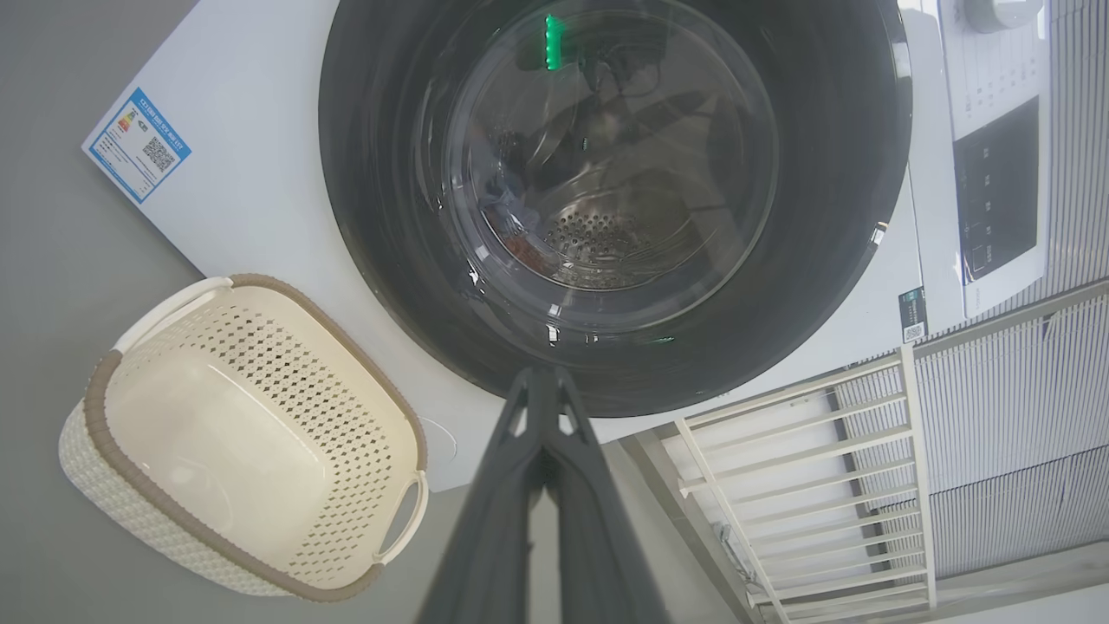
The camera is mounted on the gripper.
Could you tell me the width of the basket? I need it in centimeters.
28.2 cm
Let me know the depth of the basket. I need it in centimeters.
43.6 cm
